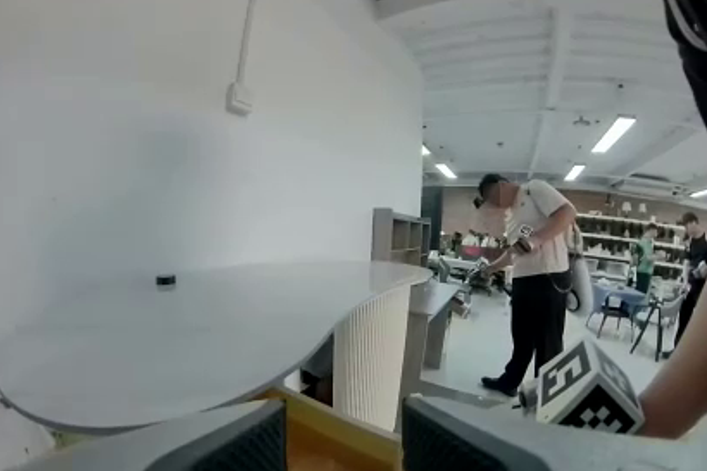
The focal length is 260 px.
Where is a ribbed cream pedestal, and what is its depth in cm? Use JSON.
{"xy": [369, 339], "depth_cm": 93.5}
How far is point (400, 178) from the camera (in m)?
2.006
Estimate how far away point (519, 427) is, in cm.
7.5
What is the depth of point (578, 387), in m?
0.136
